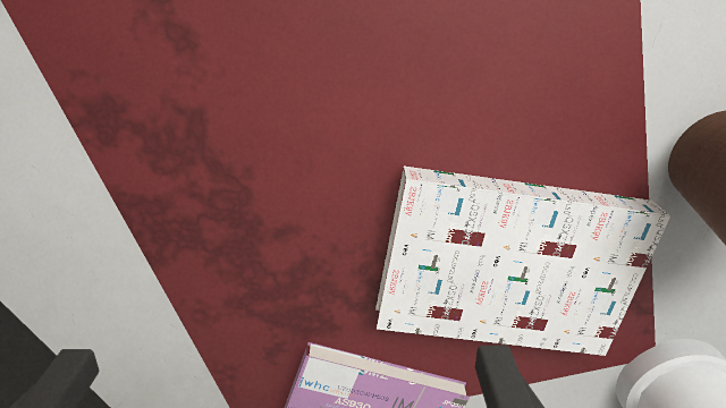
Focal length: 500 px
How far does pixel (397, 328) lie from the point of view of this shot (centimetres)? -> 36.5 centimetres.
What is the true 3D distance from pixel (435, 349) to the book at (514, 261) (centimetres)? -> It's about 11.2 centimetres.
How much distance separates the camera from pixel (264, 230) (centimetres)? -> Looks like 35.6 centimetres.
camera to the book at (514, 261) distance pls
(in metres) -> 0.340 metres or so.
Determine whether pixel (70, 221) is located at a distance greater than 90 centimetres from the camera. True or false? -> false
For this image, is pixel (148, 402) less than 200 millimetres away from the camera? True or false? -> false
